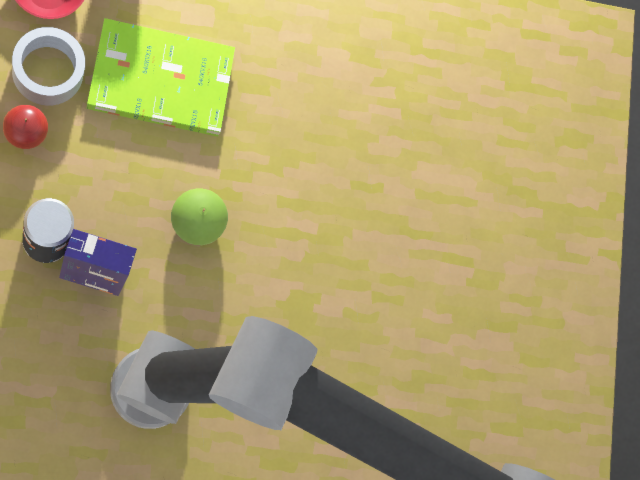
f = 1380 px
If you measured straight from the can near (47, 230) to the box near (97, 262) with a ruler, what would you get, in meters? Just the number. 0.09
Please tell me the depth of the book near (161, 77) as seen from the camera. In meters, please. Just the number. 2.01
Give me the depth of point (131, 415). In meters, please. Just the number. 1.89
Which one is more distant from the lens: the can near (47, 230) or point (625, 412)? point (625, 412)
